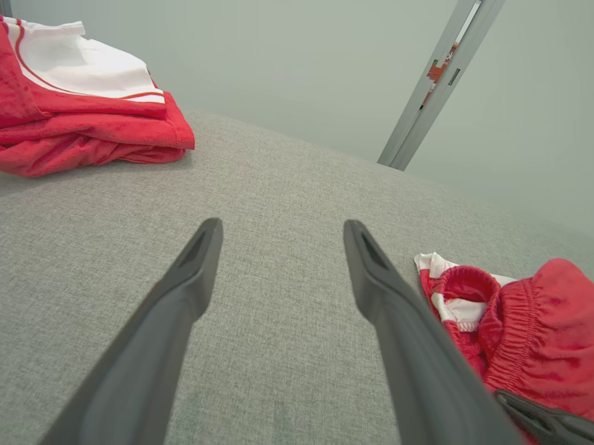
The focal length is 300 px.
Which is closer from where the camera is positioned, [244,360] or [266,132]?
[244,360]

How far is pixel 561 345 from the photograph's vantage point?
19.6cm

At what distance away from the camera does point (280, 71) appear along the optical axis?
0.663 metres

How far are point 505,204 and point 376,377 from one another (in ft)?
2.602

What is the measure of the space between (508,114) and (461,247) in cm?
52.7

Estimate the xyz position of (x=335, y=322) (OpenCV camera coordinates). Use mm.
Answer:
(26, 69, 214)

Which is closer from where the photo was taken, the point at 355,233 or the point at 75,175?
the point at 355,233

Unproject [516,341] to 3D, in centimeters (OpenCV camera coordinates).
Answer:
(13.6, 7.4, 19.6)

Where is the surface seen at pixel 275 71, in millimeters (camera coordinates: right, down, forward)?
(-48, -341, 664)

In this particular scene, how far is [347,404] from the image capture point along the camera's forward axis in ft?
0.588

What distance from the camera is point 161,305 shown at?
6.9cm

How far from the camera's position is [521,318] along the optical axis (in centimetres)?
20.0

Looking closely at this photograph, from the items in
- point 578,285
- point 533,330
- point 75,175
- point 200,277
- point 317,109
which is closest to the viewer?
point 200,277

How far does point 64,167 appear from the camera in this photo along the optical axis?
0.235 metres

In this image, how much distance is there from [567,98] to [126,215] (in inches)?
33.64

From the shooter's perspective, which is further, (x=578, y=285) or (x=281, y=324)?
(x=578, y=285)

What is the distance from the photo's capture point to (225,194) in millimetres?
279

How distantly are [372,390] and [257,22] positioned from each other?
68.3cm

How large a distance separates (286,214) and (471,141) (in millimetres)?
628

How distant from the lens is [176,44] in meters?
0.645

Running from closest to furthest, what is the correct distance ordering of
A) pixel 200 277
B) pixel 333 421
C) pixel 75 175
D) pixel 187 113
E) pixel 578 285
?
pixel 200 277, pixel 333 421, pixel 578 285, pixel 75 175, pixel 187 113

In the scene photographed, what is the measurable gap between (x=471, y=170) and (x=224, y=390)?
788 mm

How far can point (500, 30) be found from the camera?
1.926 ft
